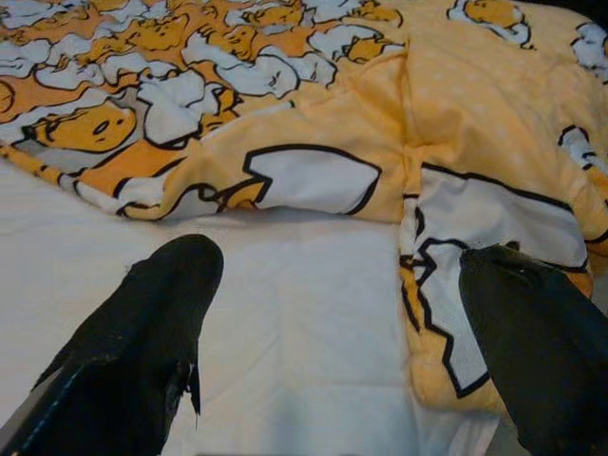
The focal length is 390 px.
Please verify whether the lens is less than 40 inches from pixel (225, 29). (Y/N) Y
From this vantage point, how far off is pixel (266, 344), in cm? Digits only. 28.2
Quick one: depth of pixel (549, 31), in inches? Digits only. 26.9
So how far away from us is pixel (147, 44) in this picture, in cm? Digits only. 66.6
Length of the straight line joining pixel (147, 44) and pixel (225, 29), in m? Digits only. 0.138
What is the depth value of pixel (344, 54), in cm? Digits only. 60.4
